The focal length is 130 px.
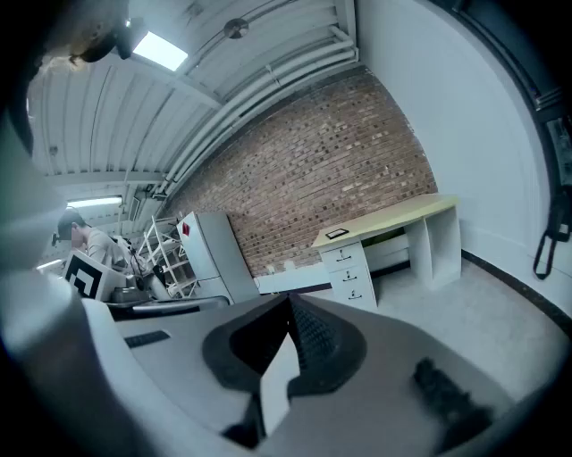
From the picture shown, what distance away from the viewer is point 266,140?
5.287 feet

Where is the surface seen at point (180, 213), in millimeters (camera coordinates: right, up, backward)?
(-2415, 340, -2554)

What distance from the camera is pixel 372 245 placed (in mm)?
1289

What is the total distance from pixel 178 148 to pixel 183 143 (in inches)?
6.19

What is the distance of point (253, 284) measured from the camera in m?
2.00

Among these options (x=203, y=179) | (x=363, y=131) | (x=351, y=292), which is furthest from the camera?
(x=203, y=179)

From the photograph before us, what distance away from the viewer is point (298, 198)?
1609mm

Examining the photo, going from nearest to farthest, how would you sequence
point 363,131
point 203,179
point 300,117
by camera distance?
point 363,131, point 300,117, point 203,179

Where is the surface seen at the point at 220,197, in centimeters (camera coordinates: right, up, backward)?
(-111.9, 51.1, -204.4)

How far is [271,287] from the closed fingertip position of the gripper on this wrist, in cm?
205.9

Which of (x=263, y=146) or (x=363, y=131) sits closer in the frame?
(x=363, y=131)

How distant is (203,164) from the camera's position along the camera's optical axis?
209.0 centimetres

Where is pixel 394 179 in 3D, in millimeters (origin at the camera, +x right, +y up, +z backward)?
(1137, 530, -1194)

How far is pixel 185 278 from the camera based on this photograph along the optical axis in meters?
2.83

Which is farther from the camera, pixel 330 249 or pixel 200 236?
pixel 200 236

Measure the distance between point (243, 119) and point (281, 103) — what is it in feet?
1.86

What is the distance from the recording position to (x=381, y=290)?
1.14m

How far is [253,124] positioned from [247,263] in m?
2.12

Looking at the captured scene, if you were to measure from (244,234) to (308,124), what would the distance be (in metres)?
1.74

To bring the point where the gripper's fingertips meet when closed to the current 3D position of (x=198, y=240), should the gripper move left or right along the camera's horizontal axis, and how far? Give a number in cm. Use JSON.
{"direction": "left", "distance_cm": 111.0}

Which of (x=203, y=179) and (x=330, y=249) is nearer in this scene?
(x=330, y=249)

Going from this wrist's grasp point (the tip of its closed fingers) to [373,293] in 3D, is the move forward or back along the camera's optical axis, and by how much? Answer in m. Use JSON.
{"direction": "forward", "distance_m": 0.856}

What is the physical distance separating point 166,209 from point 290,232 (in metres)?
3.47

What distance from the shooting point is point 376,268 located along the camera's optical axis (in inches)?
53.51

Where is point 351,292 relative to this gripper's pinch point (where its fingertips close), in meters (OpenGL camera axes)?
(0.538, -0.485, -0.920)

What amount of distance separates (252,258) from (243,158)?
4.918ft

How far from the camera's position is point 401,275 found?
1.18 m
